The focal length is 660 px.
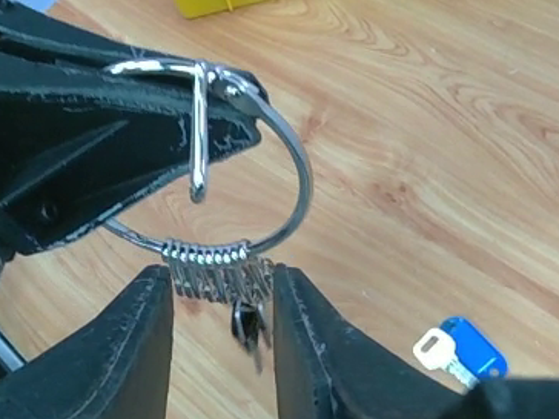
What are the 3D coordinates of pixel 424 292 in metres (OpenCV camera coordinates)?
(0.097, 0.056, 0.459)

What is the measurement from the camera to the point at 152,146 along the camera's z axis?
188mm

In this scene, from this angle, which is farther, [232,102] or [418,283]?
[418,283]

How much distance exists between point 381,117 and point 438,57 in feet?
0.23

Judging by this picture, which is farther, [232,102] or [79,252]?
[79,252]

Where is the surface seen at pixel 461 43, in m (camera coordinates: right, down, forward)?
(0.145, -0.133, 0.540)

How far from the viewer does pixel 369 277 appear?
0.47m

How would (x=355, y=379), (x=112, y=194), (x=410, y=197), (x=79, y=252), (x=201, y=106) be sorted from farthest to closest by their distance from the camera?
(x=79, y=252) → (x=410, y=197) → (x=112, y=194) → (x=201, y=106) → (x=355, y=379)

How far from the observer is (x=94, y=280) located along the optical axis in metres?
0.51

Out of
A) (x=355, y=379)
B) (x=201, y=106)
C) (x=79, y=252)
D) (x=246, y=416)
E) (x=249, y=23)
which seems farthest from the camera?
(x=249, y=23)

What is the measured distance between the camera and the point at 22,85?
165mm

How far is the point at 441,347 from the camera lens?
44.0cm

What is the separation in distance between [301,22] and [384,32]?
74 millimetres

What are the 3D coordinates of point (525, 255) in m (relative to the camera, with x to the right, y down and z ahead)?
(0.164, 0.031, 0.457)

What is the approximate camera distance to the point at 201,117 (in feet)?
0.58

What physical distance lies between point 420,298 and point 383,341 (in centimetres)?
3.9

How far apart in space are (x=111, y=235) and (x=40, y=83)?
0.37 m

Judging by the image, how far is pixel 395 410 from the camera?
0.07 metres

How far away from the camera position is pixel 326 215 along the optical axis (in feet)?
1.63

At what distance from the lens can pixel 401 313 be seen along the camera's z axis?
0.46m

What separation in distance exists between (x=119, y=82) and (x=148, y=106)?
1.0cm

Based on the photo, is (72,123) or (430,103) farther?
(430,103)

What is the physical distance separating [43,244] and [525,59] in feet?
1.43
